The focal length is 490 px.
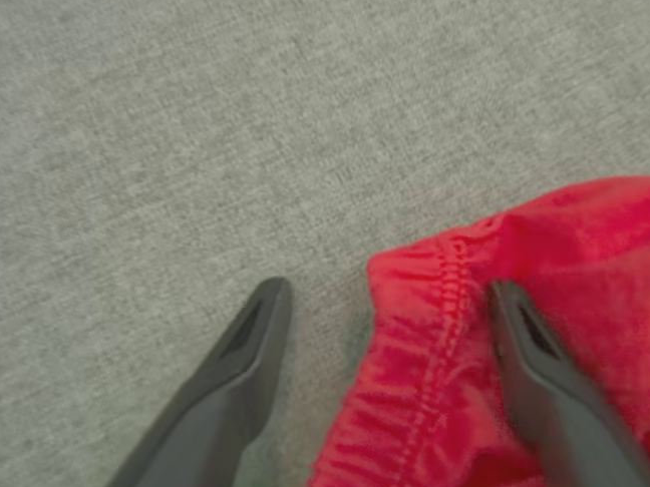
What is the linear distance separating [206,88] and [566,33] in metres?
0.088

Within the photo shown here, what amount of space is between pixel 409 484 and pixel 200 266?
5.8cm

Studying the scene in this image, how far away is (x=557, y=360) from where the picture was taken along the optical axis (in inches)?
3.03

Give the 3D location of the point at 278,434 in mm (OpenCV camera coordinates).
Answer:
(-9, 36, 91)

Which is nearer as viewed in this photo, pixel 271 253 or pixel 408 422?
pixel 408 422

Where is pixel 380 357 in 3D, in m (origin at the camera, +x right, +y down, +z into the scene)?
(0.010, 0.021, 0.087)

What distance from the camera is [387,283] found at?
94 mm

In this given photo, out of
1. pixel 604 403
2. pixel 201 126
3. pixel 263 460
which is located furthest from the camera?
pixel 201 126

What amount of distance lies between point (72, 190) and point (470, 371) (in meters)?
0.090

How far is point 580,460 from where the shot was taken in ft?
0.205

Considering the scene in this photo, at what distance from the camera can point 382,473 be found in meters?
0.078

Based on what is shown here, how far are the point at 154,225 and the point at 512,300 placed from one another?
7.4 centimetres

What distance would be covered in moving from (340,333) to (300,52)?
67mm

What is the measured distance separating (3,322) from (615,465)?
0.361 feet

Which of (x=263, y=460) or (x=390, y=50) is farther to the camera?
(x=390, y=50)

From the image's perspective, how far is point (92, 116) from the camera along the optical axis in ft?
0.377

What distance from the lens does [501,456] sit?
0.076 metres

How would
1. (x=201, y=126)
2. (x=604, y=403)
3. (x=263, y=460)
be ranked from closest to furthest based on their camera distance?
(x=604, y=403)
(x=263, y=460)
(x=201, y=126)

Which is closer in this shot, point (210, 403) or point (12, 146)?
point (210, 403)

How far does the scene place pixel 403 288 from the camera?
0.300ft

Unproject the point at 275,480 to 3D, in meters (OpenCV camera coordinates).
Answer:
(-0.009, 0.044, 0.088)

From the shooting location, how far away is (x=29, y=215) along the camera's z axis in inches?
4.23

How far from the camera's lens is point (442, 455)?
0.077 m
